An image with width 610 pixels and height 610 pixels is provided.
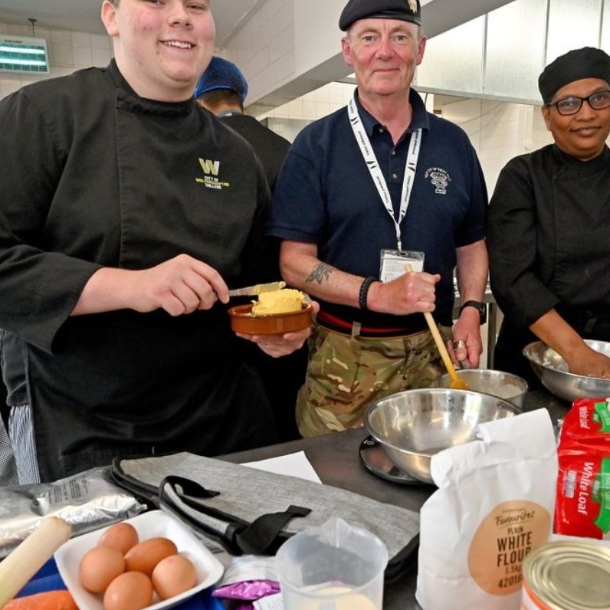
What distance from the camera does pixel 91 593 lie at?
69cm

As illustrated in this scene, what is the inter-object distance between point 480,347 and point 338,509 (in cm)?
86

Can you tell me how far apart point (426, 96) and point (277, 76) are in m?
1.53

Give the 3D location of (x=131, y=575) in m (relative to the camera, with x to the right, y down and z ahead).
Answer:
(-0.21, 0.32, 0.68)

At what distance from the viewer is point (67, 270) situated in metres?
1.10

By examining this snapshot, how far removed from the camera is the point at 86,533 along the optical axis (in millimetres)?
837

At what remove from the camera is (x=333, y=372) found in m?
1.70

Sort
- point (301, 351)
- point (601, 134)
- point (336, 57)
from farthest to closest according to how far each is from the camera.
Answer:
point (336, 57) → point (301, 351) → point (601, 134)

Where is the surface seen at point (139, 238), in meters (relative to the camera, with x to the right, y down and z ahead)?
(-0.35, -0.14, 1.23)

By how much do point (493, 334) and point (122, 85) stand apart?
285 centimetres

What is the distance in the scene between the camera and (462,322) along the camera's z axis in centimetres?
161

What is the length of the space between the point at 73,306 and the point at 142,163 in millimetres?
358

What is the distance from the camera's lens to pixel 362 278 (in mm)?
1542

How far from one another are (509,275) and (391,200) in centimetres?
41

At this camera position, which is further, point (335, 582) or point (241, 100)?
point (241, 100)

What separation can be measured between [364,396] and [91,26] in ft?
18.1

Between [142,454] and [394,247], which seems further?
[394,247]

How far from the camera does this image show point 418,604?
715 mm

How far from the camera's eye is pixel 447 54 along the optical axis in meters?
4.24

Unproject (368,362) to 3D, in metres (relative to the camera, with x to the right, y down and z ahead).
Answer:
(0.19, 0.17, 1.68)

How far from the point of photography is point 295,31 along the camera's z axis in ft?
15.0

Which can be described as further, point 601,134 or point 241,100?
point 241,100

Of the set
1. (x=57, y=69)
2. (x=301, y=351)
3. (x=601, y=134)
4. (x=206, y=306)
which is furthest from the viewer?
(x=57, y=69)
